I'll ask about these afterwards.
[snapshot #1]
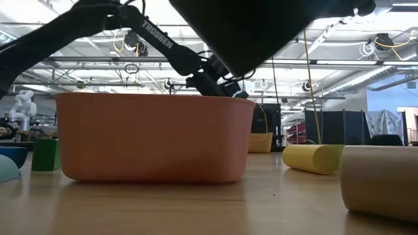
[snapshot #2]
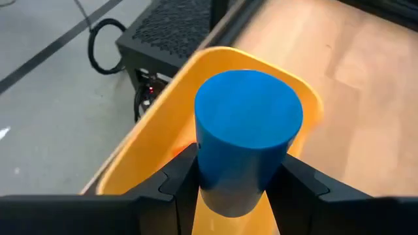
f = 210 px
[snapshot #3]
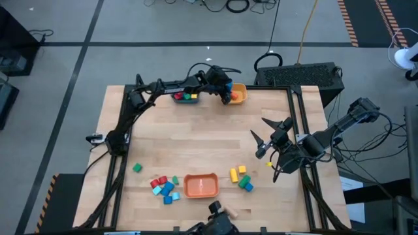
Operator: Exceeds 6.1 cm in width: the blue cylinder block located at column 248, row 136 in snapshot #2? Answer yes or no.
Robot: no
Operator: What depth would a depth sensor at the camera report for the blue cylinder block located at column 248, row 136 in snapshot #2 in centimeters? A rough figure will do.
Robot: 5 cm
